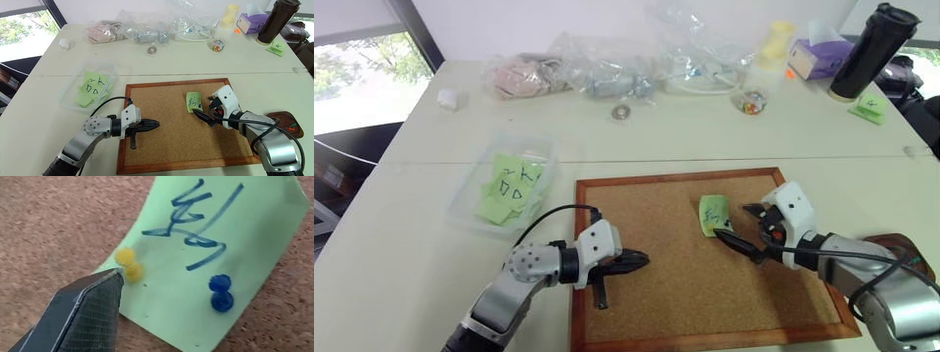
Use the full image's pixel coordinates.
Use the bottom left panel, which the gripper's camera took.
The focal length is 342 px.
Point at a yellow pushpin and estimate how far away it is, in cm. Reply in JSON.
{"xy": [128, 264], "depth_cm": 11.4}
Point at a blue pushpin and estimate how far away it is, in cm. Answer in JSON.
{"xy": [219, 296], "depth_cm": 10.9}
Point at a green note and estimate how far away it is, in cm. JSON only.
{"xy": [215, 241], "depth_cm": 12.1}
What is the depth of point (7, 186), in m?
0.143
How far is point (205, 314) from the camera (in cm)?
10.9
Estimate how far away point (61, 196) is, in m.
0.138
